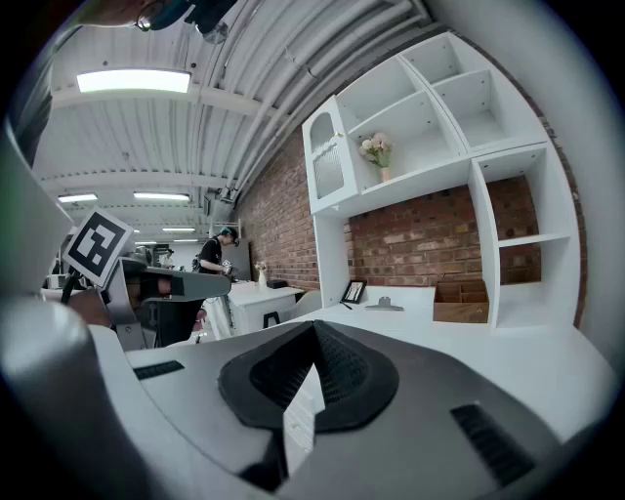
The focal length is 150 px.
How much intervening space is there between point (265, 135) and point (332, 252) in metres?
1.721

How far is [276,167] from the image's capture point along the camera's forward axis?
178.3 cm

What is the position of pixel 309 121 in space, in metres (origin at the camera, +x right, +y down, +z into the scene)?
(-0.031, -0.815, 0.774)

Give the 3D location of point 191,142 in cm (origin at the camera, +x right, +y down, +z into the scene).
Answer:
(-183.0, -159.8, 153.8)

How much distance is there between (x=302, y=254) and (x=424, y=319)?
111.7 cm

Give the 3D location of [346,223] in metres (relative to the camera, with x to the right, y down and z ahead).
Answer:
(0.225, -0.177, 1.006)

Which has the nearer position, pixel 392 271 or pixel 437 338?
pixel 437 338

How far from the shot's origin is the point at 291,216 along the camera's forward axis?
1534mm

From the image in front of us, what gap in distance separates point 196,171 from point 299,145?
229.0 cm

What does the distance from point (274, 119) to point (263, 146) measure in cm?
55.8

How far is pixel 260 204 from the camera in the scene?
7.280ft

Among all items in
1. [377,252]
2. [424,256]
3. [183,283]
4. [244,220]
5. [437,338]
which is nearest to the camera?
[183,283]

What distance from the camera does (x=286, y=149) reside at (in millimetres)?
1602

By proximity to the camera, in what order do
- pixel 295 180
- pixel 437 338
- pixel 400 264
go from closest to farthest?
pixel 437 338, pixel 400 264, pixel 295 180

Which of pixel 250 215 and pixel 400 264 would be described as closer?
pixel 400 264

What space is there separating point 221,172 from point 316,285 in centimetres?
297.6

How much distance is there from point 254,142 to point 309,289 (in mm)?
2136

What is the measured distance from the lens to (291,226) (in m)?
1.540

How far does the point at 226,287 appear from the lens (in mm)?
179

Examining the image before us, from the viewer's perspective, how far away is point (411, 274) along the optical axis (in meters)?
0.685

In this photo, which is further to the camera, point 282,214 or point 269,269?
point 269,269

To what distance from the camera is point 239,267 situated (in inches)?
95.20

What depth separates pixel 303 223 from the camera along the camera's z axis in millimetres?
1383
